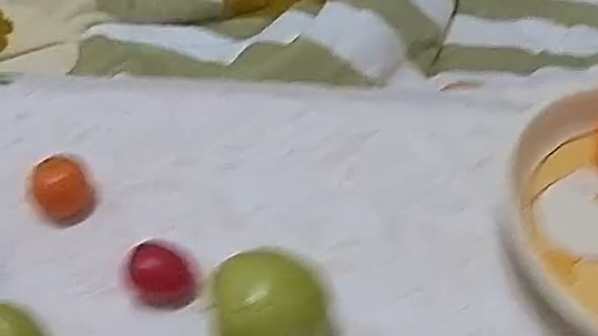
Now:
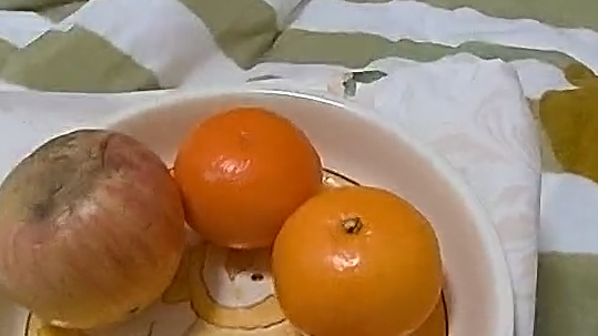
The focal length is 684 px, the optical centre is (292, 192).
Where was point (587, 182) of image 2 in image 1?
out of view
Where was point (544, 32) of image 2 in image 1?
out of view
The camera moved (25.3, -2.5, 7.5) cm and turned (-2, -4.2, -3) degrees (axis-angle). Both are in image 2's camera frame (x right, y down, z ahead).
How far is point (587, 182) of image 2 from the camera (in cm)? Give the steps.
In image 1: out of view, so can't triangulate
Depth by eye ~ 43.4 cm
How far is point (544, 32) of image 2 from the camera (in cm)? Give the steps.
In image 1: out of view, so can't triangulate
Depth by eye ~ 63.7 cm
